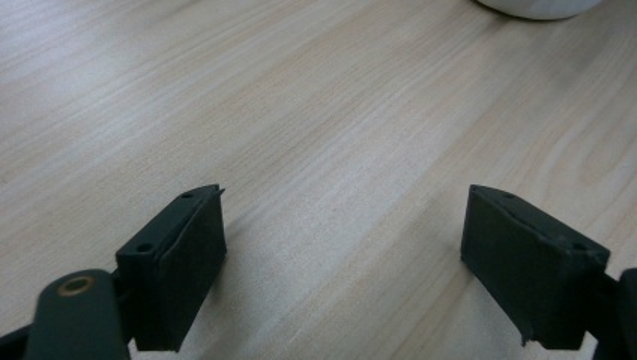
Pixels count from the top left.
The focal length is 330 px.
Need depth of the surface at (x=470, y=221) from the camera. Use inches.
Approx. 4 inches
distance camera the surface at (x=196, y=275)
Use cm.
Approx. 7 centimeters
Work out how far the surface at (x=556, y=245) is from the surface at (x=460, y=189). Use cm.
Approx. 6 centimeters
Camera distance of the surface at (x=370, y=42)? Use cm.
Approx. 16 centimeters
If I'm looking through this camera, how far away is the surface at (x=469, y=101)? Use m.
Approx. 0.14 meters
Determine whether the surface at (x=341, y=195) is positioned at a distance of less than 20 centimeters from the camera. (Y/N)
Y
